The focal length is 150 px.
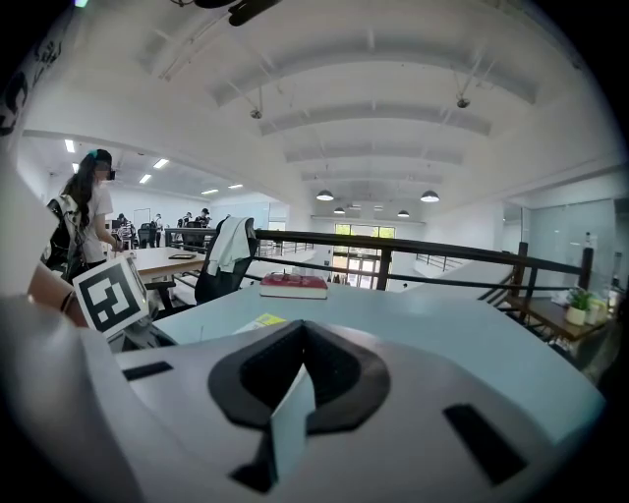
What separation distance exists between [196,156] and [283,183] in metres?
3.019

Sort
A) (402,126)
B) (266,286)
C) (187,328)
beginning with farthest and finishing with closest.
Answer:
1. (402,126)
2. (266,286)
3. (187,328)

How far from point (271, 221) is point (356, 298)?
532.8cm

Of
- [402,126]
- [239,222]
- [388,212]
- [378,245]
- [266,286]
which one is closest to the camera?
[266,286]

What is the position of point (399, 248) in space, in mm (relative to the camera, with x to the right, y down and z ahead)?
(549, -17, 822)

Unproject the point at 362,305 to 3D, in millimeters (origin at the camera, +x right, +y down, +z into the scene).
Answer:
(204, 209, 534)

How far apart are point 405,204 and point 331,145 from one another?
395.5 cm

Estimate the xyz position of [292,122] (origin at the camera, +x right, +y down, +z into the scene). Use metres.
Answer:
(-0.394, -3.043, 2.856)

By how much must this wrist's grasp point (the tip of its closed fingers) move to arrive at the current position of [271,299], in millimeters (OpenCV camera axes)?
(-137, 134, 443)

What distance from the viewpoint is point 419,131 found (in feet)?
8.196

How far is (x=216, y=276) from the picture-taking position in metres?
0.901

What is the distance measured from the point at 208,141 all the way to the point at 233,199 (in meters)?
3.278

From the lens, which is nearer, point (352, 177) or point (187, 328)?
point (187, 328)

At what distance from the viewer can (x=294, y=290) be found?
1.875 ft

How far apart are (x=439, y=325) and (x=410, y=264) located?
6221 millimetres

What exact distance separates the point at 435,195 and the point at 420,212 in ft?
8.605

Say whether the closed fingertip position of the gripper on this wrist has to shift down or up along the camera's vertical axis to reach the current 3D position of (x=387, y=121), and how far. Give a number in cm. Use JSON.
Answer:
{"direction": "up", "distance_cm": 302.5}

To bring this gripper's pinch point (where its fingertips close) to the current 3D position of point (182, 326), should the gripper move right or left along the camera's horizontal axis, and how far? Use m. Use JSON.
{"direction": "left", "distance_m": 0.330}

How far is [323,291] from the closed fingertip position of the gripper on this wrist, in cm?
48.7

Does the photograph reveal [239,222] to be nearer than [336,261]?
Yes

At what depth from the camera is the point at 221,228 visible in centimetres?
100.8

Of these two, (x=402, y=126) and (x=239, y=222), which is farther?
(x=402, y=126)

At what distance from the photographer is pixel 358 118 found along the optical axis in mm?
2457

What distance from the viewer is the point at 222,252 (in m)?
0.877

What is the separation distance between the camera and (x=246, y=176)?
132.86 inches

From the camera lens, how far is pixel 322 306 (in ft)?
1.704

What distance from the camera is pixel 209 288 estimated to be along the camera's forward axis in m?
0.905
